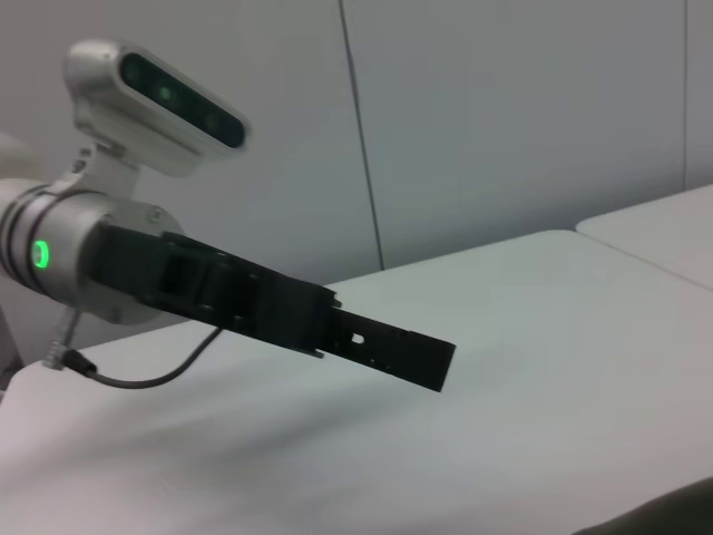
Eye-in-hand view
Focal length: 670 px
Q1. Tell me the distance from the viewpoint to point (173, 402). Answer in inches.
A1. around 21.4 inches

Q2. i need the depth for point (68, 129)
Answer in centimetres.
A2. around 66.7 centimetres

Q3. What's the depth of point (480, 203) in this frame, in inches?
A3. around 31.5 inches

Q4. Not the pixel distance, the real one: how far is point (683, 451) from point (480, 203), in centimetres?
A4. around 45.6 centimetres

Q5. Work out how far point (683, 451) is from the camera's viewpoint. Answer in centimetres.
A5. around 38.3 centimetres

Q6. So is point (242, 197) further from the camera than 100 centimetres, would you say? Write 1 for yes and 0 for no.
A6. 0

